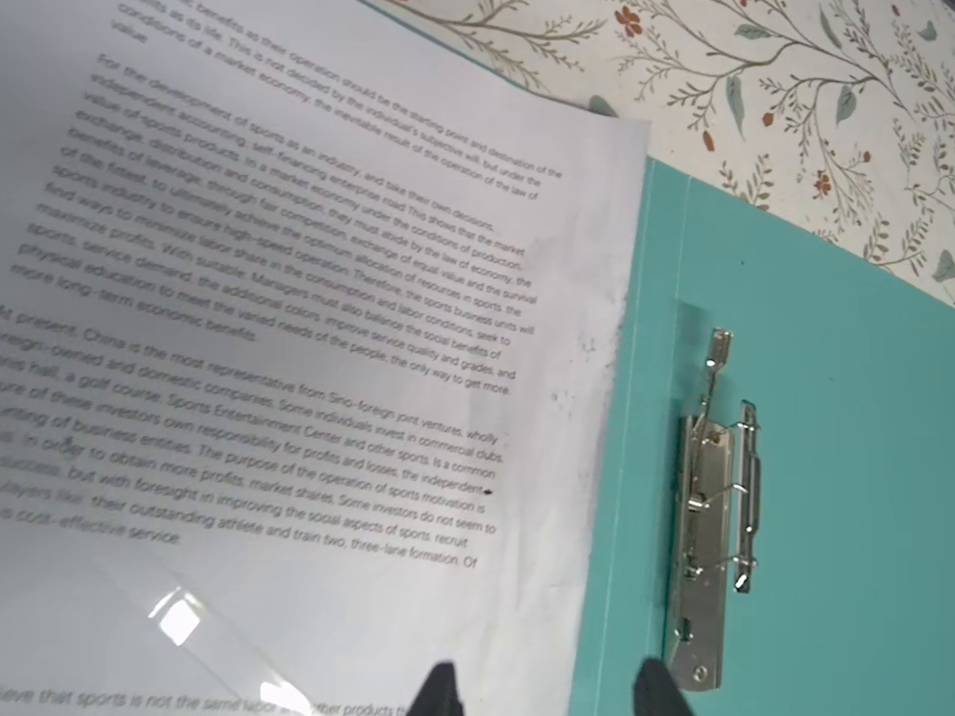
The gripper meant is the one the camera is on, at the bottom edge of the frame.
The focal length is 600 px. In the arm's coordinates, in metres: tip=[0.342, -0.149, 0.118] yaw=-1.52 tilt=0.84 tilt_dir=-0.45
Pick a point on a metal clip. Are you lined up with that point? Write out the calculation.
Metal clip: at (706, 524)
Spot straight below the gripper: (378, 613)
Offset right in the image: about 0.128 m
Offset up in the image: about 0.023 m
Image right, in the arm's axes = (cos(yaw), sin(yaw)) = (cos(-1.52), sin(-1.52)) = (0.051, -0.999)
Image up, in the arm's axes = (-sin(yaw), cos(yaw)) = (0.999, 0.051)
Move = offset right * image right + offset up * image up = 0.128 * (0.051, -0.999) + 0.023 * (0.999, 0.051) = (0.030, -0.127) m
New position = tip + move = (0.342, -0.149) + (0.030, -0.127) = (0.372, -0.276) m
Distance to move = sqrt(0.030^2 + (-0.127)^2) = 0.130 m
Lined up (within 0.02 m)? 0.130 >= 0.02, so no
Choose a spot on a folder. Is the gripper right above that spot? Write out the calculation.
Folder: at (843, 423)
Spot straight below the gripper: (378, 613)
Offset right in the image: about 0.226 m
Offset up in the image: about 0.068 m
Image right, in the arm's axes = (cos(yaw), sin(yaw)) = (cos(-1.52), sin(-1.52)) = (0.051, -0.999)
Image up, in the arm's axes = (-sin(yaw), cos(yaw)) = (0.999, 0.051)
Move = offset right * image right + offset up * image up = 0.226 * (0.051, -0.999) + 0.068 * (0.999, 0.051) = (0.079, -0.222) m
New position = tip + move = (0.342, -0.149) + (0.079, -0.222) = (0.421, -0.371) m
Distance to move = sqrt(0.079^2 + (-0.222)^2) = 0.236 m
Lined up (within 0.02 m)? 0.236 >= 0.02, so no
